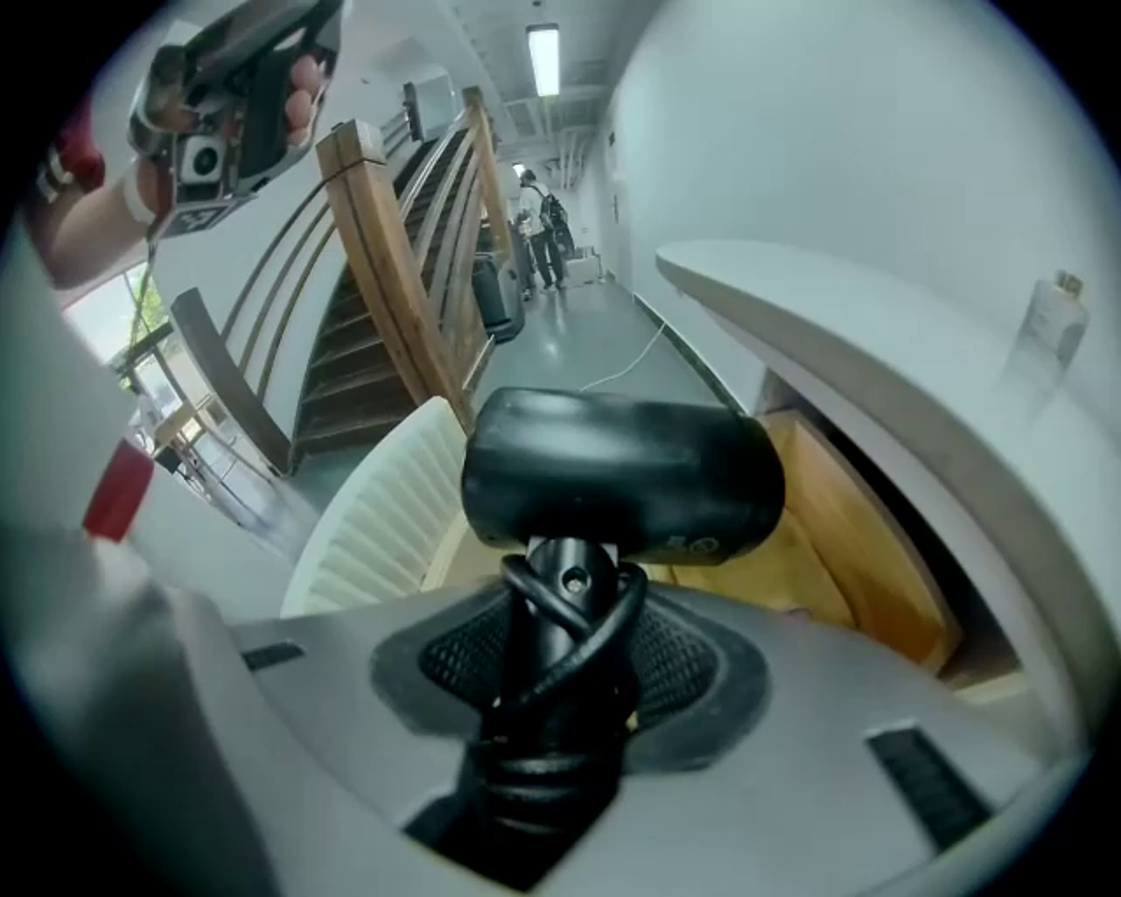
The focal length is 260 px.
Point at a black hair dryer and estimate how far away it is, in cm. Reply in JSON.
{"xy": [624, 472], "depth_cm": 8.7}
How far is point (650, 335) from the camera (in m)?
1.743
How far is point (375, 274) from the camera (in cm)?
61.8
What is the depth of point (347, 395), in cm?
126.9
